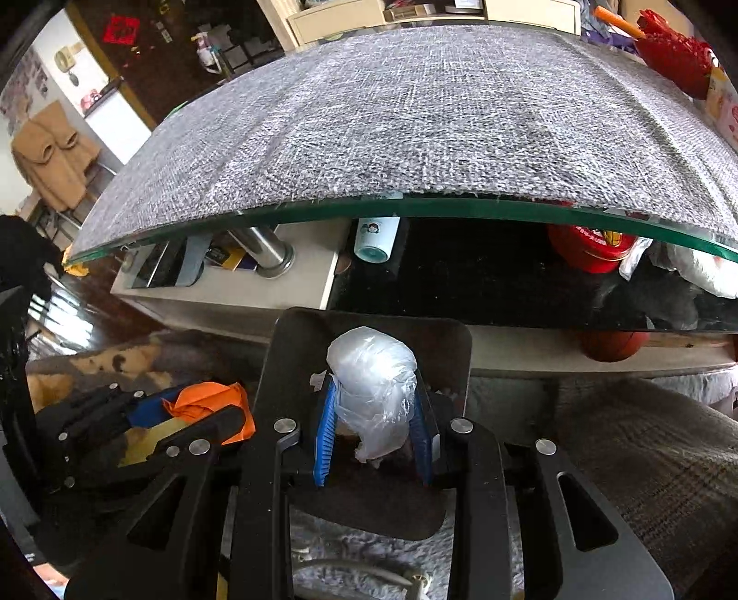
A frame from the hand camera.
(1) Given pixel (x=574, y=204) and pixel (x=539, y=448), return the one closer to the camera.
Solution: pixel (x=539, y=448)
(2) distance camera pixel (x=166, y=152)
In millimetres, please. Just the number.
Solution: 260
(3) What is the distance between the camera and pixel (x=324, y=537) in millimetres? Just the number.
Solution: 359
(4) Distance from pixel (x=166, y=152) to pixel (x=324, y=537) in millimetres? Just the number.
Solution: 632
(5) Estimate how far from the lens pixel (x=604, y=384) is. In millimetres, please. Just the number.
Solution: 306
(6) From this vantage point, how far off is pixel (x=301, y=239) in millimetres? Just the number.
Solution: 335
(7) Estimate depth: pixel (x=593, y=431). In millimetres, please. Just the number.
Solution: 265
